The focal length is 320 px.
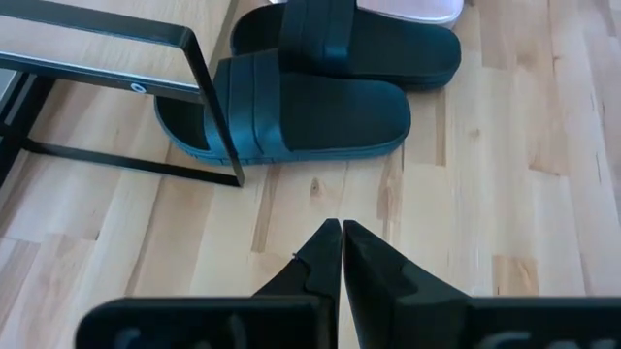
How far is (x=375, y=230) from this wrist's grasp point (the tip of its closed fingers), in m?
0.19

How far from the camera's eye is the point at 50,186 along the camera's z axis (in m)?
0.28

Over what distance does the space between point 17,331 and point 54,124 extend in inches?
7.14

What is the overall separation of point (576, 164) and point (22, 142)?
1.802ft

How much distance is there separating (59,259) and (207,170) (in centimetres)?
14.1

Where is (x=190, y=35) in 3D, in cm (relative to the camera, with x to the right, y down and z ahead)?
(-4.9, -5.7, 12.5)

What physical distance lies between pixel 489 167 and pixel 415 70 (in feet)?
0.41

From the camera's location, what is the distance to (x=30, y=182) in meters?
0.28

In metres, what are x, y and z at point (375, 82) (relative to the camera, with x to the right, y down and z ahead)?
(0.061, -0.093, 0.306)

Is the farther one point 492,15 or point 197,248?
point 492,15

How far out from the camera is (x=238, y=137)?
0.812ft

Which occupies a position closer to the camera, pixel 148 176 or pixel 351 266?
pixel 351 266

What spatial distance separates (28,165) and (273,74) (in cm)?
24.2

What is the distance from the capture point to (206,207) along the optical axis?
0.28m

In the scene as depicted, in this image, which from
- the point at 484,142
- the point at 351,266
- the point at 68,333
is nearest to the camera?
the point at 351,266

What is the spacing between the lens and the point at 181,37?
0.12 m

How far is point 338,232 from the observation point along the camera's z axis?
0.304 feet

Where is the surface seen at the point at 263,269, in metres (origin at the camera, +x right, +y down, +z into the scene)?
(-0.043, 0.079, 0.271)

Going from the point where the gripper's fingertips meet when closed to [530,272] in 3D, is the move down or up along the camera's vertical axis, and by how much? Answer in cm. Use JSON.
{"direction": "down", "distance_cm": 6.8}

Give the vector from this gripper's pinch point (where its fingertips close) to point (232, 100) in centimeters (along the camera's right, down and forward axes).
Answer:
(-7.4, -8.1, 14.0)

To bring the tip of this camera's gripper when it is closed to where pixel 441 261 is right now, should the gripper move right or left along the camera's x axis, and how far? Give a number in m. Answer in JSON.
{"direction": "right", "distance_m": 0.106}

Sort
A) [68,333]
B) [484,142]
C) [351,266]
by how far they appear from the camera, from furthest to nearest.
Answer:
[484,142] → [68,333] → [351,266]

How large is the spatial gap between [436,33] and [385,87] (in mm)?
96

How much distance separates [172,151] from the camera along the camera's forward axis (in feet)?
0.98

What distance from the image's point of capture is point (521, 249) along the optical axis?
0.29 m

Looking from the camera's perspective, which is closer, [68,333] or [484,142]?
[68,333]

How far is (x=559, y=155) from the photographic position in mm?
328
